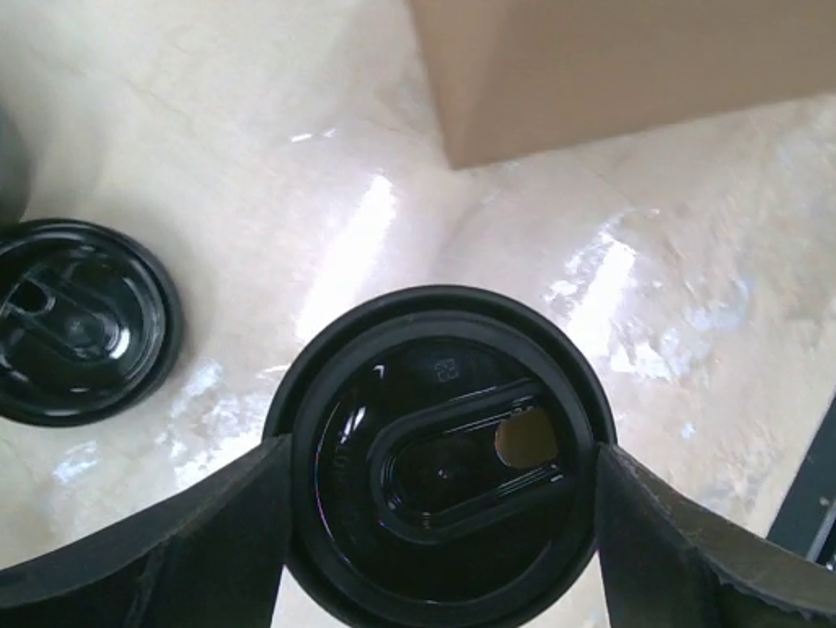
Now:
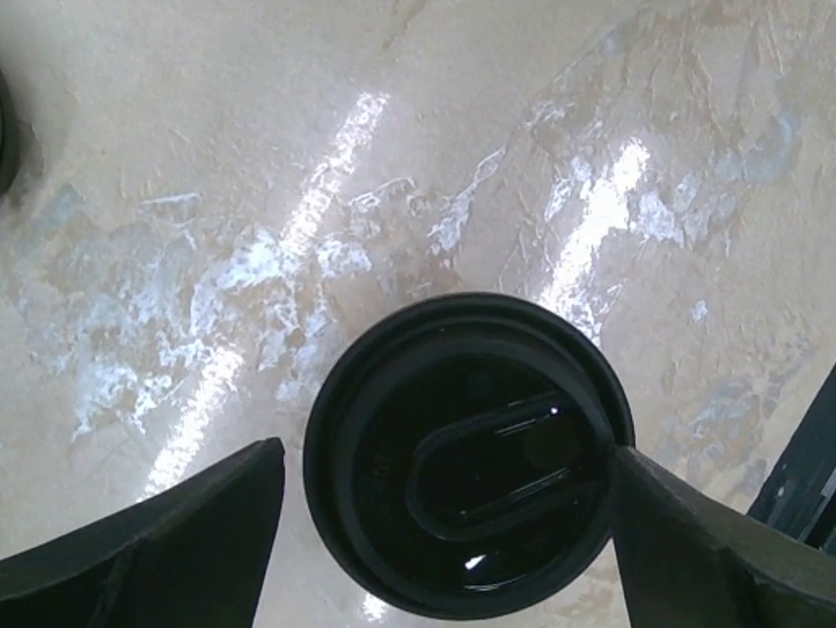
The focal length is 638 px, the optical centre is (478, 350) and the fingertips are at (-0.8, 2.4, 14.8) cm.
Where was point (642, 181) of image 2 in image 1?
[637, 335]
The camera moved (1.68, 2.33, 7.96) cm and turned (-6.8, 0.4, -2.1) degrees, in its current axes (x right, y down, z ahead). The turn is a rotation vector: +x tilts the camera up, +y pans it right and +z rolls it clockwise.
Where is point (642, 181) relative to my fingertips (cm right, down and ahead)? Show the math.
Match in image 1: (637, 335)
Lens distortion: small
Without the rotation = (637, 335) rotated by (6.8, -0.4, 2.1) degrees = (636, 265)
Shift in y = 265 − 181 = 84 px
Pixels from centre = 265 − 350 = -85 px
Depth = (focal length × move down − pixels from centre × move ahead) / shift = (638 × 2.33 − (-85) × 7.96) / 84 = (1486.54 − (-676.6)) / 84 = 2163.14 / 84 = 25.8 cm
Right of the camera = (x − centre x) × depth / focal length = (642 − 478) × 25.8 / 638 = 6.6 cm
Down from the camera = (y − centre y) × depth / focal length = (181 − 350) × 25.8 / 638 = -6.8 cm
Offset = (right, down, depth) − fingertips = (6.6, -6.8, 25.8) − (-0.8, 2.4, 14.8) = (7.4, -9.2, 11.0) cm
Is that point where the fingertips would close? no
